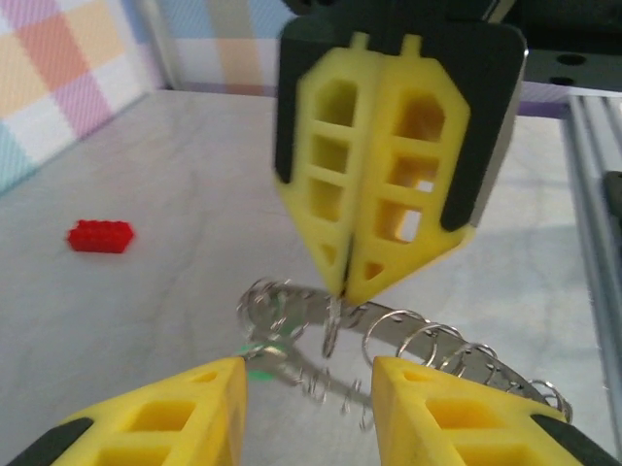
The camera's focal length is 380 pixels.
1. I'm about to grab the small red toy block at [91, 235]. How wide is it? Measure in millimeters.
I'd put it at 35 mm.
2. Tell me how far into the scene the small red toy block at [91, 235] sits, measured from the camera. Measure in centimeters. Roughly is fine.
About 42 cm.
